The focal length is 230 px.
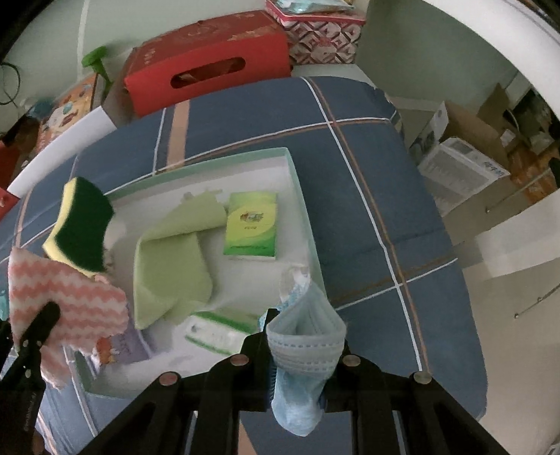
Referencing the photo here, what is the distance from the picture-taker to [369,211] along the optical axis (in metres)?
0.236

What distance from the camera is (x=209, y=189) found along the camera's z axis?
253 mm

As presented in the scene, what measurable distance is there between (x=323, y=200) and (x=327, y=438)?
0.828 ft

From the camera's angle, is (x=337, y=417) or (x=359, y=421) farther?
(x=337, y=417)

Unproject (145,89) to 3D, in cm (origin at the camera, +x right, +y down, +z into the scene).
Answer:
(-27.0, -28.6, 35.1)

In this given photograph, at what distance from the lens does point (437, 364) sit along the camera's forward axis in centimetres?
17.7

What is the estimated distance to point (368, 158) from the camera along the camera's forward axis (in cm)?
26.4

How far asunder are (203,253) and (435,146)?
0.509 m

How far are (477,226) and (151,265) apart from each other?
3.575 feet

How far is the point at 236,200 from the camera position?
0.731 feet

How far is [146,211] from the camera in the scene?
9.73 inches

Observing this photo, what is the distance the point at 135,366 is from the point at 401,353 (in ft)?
0.932

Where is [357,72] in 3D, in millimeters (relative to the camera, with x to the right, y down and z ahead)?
(185, -399, 472)

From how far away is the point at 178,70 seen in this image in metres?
0.350

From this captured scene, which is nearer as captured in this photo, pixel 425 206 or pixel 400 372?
pixel 400 372

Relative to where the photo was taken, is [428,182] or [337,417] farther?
[428,182]

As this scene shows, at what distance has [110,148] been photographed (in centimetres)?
30.0

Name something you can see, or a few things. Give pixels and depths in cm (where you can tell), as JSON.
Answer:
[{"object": "yellow-and-green sponge", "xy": [81, 224]}, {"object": "sock", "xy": [64, 302]}, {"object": "folded blue face mask", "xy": [305, 342], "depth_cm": 6.5}, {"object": "blue plaid bed", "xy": [364, 169], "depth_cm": 25.7}, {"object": "light green cloth", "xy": [174, 253], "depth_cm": 20.1}, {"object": "purple packet", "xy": [125, 345], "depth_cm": 17.6}]
